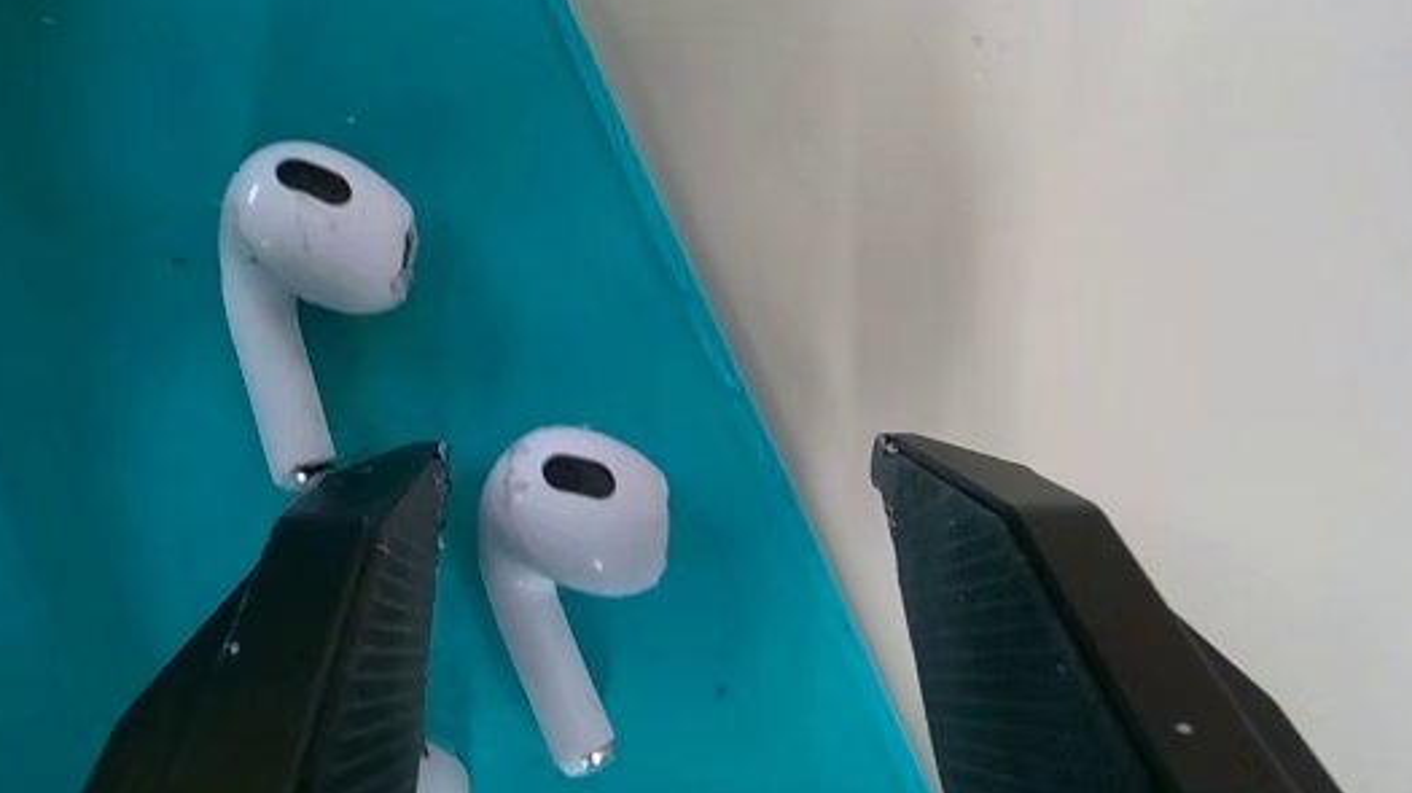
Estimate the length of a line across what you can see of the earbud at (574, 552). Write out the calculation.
True size ≈ 4.3 cm
Endpoints: (574, 428), (574, 775)
Size in pixels = 775 - 428 = 347 px
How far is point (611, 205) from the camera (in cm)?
15.4
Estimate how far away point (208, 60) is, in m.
0.148
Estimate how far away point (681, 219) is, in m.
0.157
